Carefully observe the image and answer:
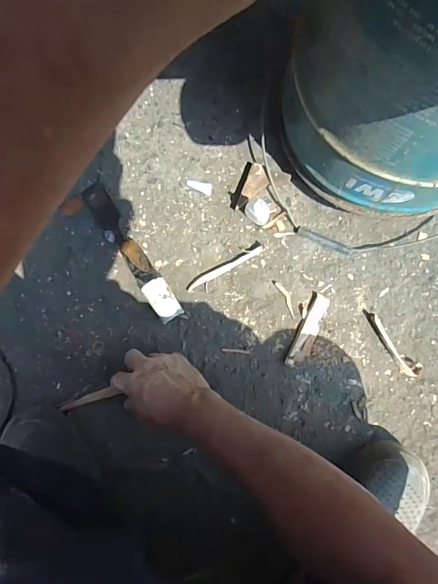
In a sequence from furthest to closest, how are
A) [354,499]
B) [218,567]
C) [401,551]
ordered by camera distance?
[218,567], [354,499], [401,551]

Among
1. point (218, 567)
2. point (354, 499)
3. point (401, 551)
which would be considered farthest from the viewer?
point (218, 567)

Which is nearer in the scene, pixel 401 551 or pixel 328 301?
pixel 401 551

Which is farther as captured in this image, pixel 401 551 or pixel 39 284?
pixel 39 284

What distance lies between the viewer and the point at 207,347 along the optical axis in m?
0.544

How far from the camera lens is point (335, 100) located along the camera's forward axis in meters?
0.345

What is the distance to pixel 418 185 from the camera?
1.299 feet

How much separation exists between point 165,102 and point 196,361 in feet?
1.210

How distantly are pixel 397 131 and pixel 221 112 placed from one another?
0.959 feet

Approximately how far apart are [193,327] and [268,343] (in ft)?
0.347

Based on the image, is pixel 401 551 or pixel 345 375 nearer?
pixel 401 551

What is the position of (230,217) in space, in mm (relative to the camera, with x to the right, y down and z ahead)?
(16, -105, 546)

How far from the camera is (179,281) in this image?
546 mm

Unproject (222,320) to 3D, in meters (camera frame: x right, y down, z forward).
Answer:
(0.005, 0.040, 0.543)

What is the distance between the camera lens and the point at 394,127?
0.322m

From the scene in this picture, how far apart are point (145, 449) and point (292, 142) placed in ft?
1.484

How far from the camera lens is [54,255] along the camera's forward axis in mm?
561

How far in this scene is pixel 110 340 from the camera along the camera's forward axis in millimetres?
554

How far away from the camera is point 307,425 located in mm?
532

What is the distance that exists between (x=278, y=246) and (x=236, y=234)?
0.062m

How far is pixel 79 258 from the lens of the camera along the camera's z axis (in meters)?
0.561

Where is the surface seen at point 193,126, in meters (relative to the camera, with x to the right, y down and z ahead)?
(-0.036, -0.234, 0.550)

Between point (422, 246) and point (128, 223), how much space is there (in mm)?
411
